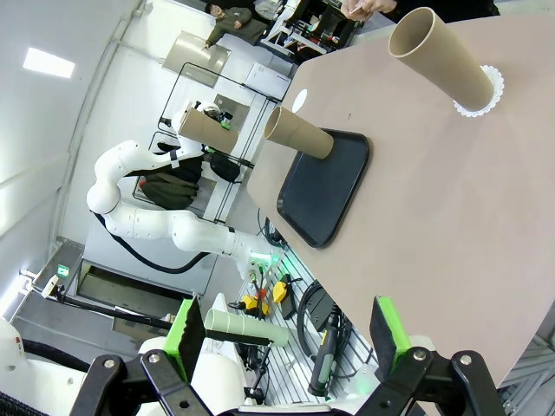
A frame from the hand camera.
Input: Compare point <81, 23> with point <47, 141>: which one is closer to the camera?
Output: point <81, 23>
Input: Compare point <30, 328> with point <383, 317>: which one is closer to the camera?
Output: point <383, 317>
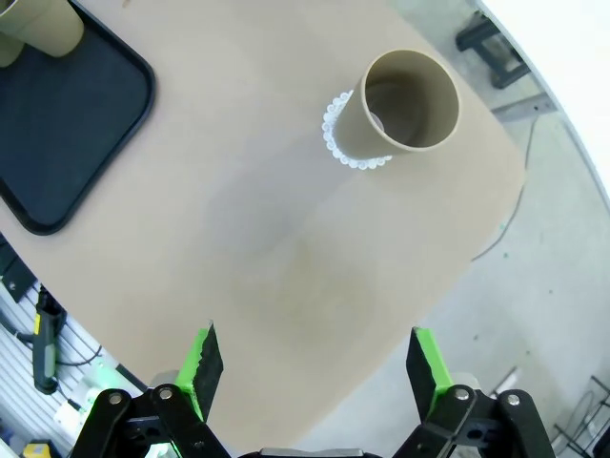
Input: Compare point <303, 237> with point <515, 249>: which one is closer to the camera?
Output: point <303, 237>
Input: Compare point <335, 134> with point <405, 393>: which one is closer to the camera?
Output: point <335, 134>
